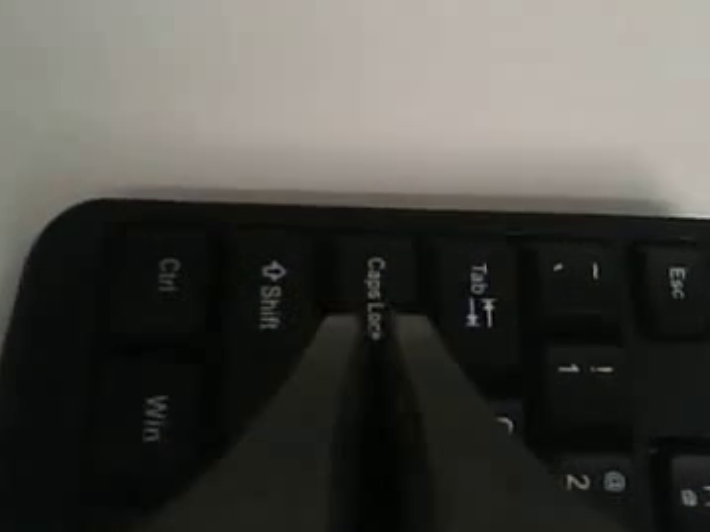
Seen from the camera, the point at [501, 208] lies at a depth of 204 millimetres.
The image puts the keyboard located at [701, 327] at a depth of 183 millimetres.
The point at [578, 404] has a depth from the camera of 174 millimetres.
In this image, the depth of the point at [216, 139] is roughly 200 millimetres.
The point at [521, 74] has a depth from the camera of 214 millimetres.
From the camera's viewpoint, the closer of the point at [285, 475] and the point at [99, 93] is the point at [285, 475].
